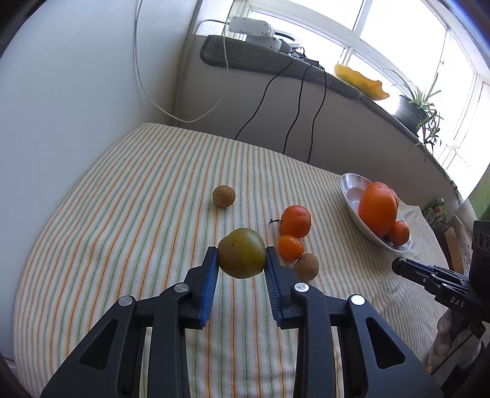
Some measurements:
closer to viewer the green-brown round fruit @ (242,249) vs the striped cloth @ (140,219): The green-brown round fruit.
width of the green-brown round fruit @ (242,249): 1.1 inches.
